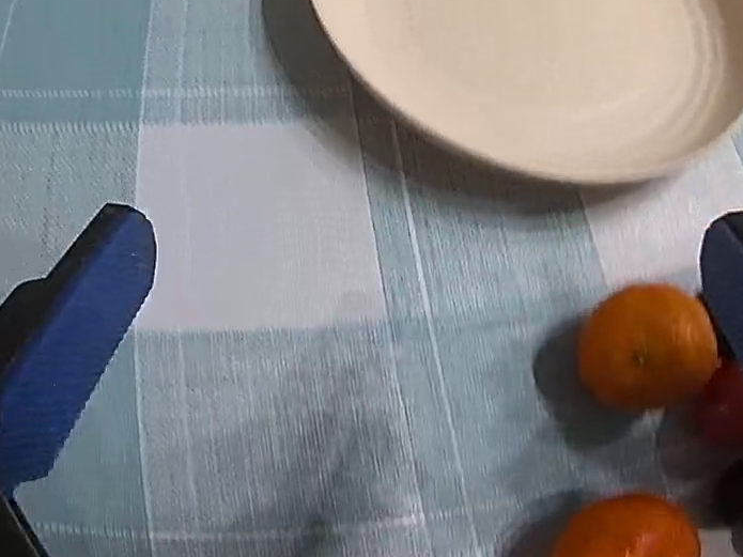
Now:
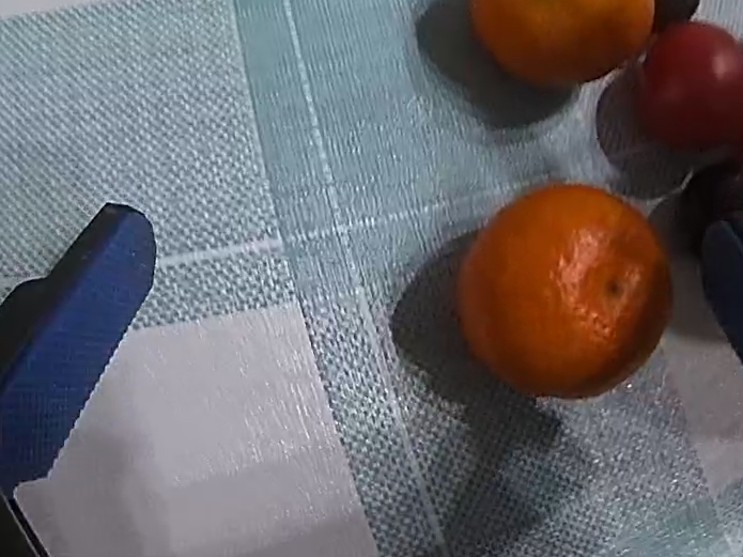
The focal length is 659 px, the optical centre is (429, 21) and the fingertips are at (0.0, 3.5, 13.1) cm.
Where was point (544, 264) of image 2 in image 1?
[615, 553]
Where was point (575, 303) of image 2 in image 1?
out of view
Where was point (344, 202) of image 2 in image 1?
[471, 492]
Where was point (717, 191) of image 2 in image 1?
out of view
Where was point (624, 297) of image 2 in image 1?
out of view
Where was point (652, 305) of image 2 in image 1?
out of view
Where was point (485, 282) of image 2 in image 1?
[571, 556]
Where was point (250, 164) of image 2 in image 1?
[402, 460]
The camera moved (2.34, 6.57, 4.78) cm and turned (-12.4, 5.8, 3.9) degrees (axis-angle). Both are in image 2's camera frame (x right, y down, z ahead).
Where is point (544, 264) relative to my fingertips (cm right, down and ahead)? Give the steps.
In image 1: (615, 553)
Lens distortion: too large to triangulate
Depth by eye ≈ 11.7 cm
Right of the camera ≈ 2.2 cm
Down from the camera ≈ 4.6 cm
From the fingertips = (right, down, depth) - fingertips = (2.2, 4.6, 11.7) - (0.0, 3.5, 13.1) = (2.2, 1.1, -1.4) cm
If I closed now, would that point be between the fingertips? maybe
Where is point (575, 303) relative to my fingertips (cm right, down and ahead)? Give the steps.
In image 1: out of view, so can't triangulate
Depth by eye ≈ 11.3 cm
Right of the camera ≈ 2.7 cm
Down from the camera ≈ 5.3 cm
From the fingertips = (right, down, depth) - fingertips = (2.7, 5.3, 11.3) - (0.0, 3.5, 13.1) = (2.7, 1.8, -1.8) cm
If I closed now, would that point be between the fingertips? maybe
